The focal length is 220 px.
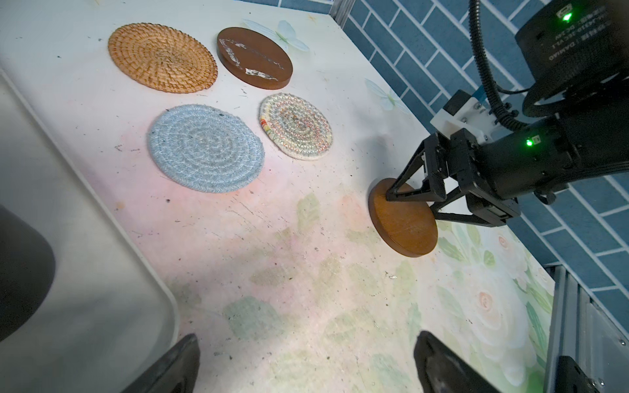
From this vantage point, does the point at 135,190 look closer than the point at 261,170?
Yes

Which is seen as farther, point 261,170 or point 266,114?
point 266,114

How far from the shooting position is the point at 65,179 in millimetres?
167

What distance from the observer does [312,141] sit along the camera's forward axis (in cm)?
29.4

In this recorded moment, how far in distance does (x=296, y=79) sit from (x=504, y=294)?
443 mm

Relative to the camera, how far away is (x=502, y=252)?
1.238 feet

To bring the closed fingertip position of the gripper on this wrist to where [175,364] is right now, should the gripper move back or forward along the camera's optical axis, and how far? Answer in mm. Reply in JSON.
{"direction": "back", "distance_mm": 18}

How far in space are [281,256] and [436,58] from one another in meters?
0.528

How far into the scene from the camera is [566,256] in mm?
434

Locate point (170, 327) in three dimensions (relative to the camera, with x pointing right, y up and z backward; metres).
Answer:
(-0.093, -0.072, -0.151)

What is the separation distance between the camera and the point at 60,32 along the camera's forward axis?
22.3 centimetres

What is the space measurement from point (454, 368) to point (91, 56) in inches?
14.38

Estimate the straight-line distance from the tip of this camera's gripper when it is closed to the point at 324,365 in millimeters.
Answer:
116

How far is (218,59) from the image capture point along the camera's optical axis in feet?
0.988

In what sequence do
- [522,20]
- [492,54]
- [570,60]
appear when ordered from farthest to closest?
[492,54], [522,20], [570,60]

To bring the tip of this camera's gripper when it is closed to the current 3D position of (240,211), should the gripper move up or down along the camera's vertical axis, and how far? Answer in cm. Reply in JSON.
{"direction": "up", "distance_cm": 5.4}

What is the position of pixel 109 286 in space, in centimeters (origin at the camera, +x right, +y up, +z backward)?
(-13.4, -4.5, -15.0)

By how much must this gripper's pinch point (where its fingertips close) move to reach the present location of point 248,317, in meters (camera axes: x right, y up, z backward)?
(-0.046, -0.027, -0.085)

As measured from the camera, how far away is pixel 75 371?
0.419 feet

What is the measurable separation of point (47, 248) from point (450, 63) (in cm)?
64.4

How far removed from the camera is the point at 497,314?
303 millimetres

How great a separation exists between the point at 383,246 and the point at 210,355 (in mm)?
208

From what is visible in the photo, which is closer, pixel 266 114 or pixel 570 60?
pixel 570 60

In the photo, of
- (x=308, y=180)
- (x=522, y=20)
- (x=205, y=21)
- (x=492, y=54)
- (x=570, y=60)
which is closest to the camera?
(x=570, y=60)

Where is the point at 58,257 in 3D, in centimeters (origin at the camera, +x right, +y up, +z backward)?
(-16.5, -2.6, -14.6)

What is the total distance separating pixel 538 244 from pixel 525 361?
11.33 inches

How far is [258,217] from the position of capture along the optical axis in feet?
0.727
